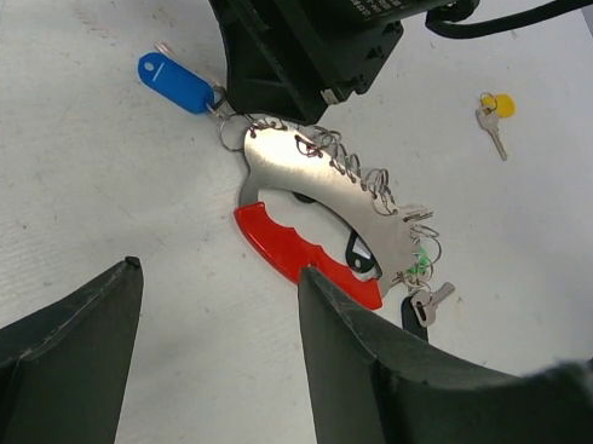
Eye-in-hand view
The yellow-capped key at (504, 104) is where the blue tag at (161, 74) has to end up. Which way does it move, left or right?

Right

Does a forward translation of 7 centimeters carry the gripper's fingertips past the point level with the blue tag at (161, 74)? (Y/N)

N

Tell me whether the yellow-capped key at (504, 104) has to head closer to the camera or farther from the camera to reach the blue tag at (161, 74).

Closer

